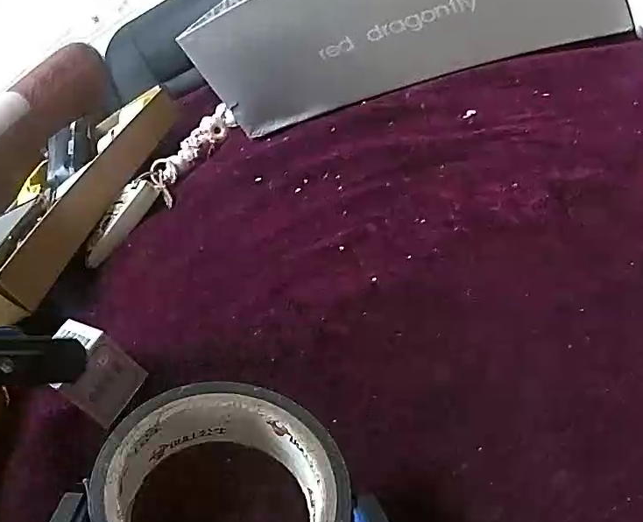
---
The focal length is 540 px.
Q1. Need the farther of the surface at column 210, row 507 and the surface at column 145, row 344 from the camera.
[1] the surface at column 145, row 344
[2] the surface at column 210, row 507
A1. [1] the surface at column 145, row 344

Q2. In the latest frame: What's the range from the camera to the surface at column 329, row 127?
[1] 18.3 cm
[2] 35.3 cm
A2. [2] 35.3 cm

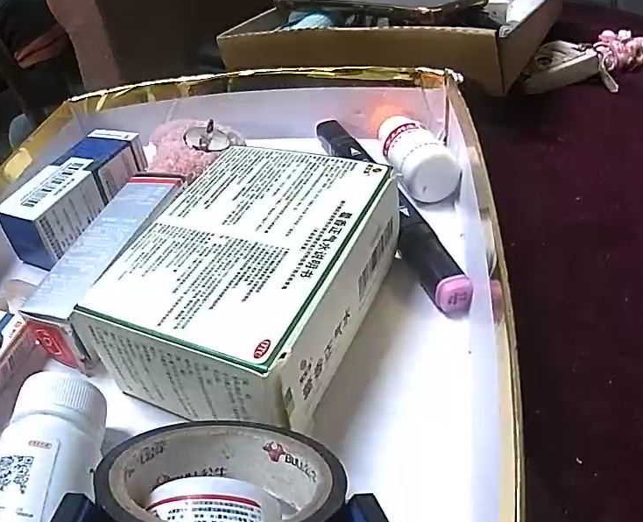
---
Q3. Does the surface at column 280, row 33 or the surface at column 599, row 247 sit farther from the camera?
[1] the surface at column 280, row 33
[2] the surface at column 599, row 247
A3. [1] the surface at column 280, row 33

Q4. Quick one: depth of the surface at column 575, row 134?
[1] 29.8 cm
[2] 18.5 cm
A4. [1] 29.8 cm

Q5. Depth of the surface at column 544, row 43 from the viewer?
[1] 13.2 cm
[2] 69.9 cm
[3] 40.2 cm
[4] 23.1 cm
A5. [3] 40.2 cm

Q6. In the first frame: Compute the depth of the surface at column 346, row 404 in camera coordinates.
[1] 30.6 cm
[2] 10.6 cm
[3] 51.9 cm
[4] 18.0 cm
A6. [4] 18.0 cm

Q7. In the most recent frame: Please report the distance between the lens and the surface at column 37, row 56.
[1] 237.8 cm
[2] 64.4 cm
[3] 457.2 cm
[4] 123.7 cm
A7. [4] 123.7 cm

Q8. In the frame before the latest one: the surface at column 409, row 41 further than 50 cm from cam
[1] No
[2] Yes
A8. [1] No

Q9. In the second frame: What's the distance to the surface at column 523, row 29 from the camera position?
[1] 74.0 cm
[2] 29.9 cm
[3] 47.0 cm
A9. [2] 29.9 cm

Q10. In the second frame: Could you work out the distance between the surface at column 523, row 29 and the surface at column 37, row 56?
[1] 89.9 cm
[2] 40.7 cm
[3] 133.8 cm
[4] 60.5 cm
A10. [3] 133.8 cm

